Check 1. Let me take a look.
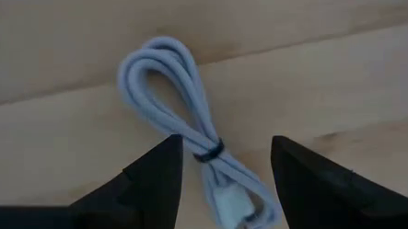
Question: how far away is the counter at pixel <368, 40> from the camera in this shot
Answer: 132mm

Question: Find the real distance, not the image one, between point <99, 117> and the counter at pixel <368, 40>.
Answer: 127mm

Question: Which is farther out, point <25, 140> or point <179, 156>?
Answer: point <25, 140>

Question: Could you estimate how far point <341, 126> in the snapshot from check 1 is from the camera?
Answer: 146mm

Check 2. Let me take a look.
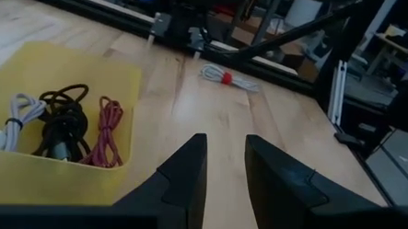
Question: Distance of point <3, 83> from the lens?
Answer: 265mm

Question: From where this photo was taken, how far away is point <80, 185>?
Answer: 213mm

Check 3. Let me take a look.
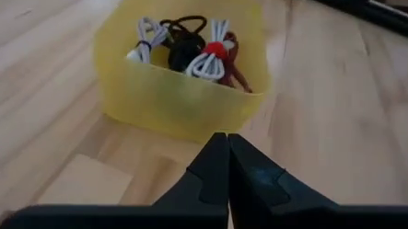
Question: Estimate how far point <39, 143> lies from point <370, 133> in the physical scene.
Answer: 312mm

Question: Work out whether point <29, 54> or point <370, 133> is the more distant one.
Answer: point <370, 133>

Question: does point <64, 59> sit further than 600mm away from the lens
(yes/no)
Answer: no

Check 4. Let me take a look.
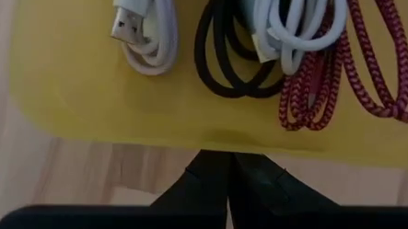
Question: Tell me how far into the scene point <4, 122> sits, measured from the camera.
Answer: 131mm

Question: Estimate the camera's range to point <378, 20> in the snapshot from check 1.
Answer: 129mm

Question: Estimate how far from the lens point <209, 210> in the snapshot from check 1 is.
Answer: 153mm

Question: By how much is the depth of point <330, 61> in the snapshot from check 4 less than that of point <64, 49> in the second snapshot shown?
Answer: 232mm

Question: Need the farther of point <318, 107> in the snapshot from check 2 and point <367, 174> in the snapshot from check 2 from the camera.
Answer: point <318, 107> in the snapshot from check 2

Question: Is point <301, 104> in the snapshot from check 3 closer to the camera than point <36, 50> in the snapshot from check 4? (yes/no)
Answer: no

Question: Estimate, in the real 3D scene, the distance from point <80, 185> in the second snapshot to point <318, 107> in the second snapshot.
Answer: 576mm

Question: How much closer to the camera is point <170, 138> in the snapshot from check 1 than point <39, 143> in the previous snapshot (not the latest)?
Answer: 102mm

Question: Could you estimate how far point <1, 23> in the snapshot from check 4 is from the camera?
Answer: 129mm

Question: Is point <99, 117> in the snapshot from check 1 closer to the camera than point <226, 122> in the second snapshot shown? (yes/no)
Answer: yes

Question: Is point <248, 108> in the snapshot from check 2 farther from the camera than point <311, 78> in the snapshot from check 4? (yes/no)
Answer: yes

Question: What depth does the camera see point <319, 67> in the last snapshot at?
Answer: 101mm

